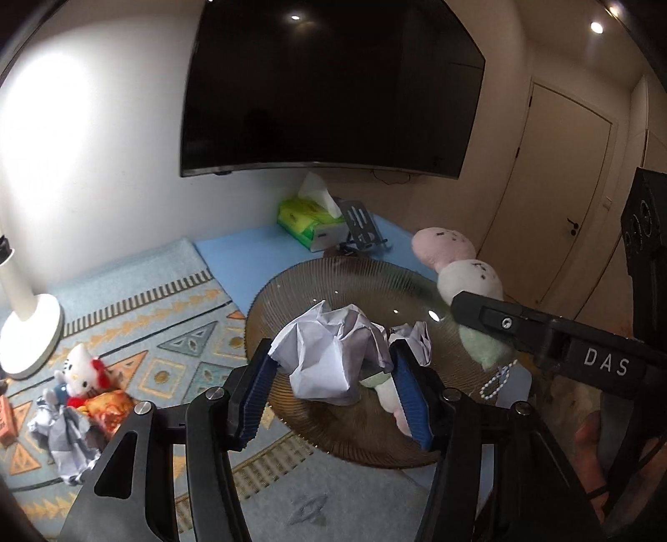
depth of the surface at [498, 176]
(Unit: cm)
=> The distance between the lens and the surface at [498, 176] is 159.0 cm.
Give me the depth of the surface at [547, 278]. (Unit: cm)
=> The surface at [547, 278] sits 174.0 cm from the camera.
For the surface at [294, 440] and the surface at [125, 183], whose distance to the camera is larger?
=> Given the surface at [294, 440] and the surface at [125, 183], the farther one from the lens is the surface at [125, 183].
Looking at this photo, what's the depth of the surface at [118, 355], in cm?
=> Relative to the camera, the surface at [118, 355] sits at a depth of 21.2 cm.
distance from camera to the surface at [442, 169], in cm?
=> The z-distance from the camera to the surface at [442, 169] is 72.5 cm.
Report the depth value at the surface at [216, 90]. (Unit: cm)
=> The image puts the surface at [216, 90] at a depth of 22.2 cm.
